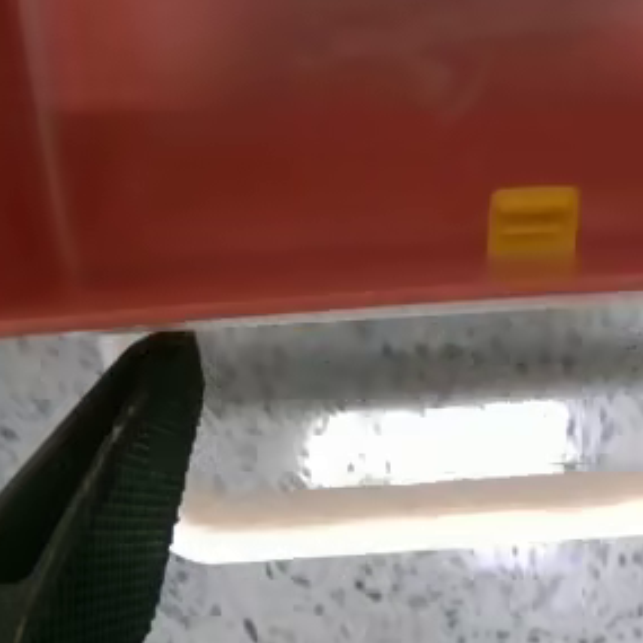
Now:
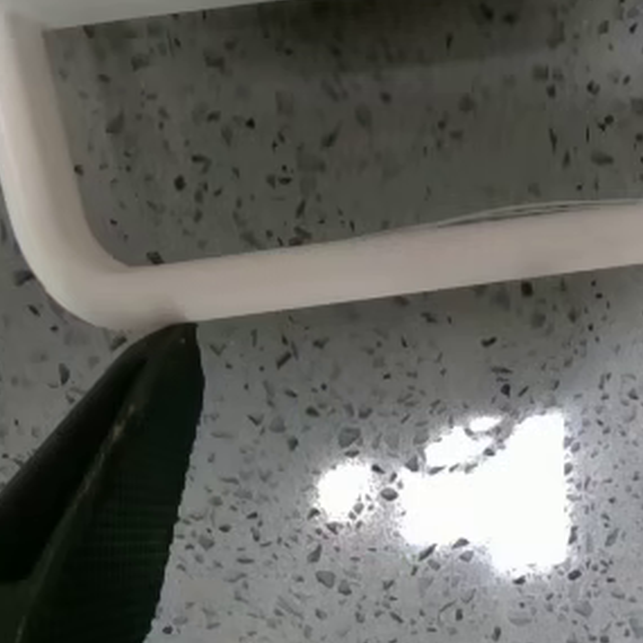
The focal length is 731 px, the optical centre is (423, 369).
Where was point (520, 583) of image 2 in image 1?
[503, 585]
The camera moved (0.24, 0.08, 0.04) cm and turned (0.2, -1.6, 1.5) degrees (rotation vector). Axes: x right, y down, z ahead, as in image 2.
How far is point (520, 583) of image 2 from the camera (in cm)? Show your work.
In image 1: (503, 585)
Lens distortion: small
With the camera's turn undone = (503, 585) rotated by (-0.2, 1.6, -1.5) degrees = (530, 586)
Parallax in x = 530 − 520 = 10 px
Pixels from centre = 530 − 423 = 107 px
Depth = (focal length × move right − pixels from centre × move ahead) / parallax = (731 × 0.24 − 107 × 0.04) / 10 = (175.44 − 4.28) / 10 = 171.16 / 10 = 17.1 cm
